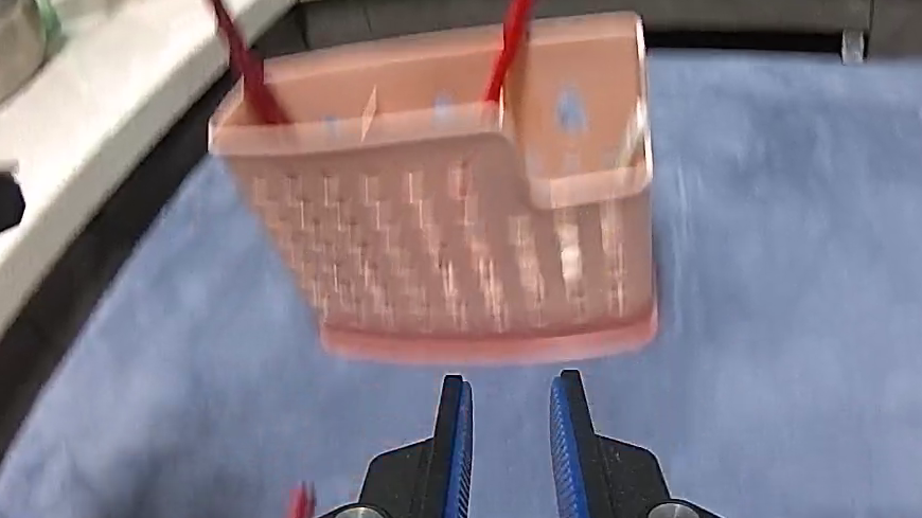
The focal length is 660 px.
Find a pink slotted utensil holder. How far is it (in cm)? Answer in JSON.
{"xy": [471, 213], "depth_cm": 26.7}
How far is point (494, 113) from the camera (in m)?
0.235
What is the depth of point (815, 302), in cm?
31.9
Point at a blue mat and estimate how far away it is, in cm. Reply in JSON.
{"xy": [873, 319], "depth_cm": 30.4}
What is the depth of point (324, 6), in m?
0.768
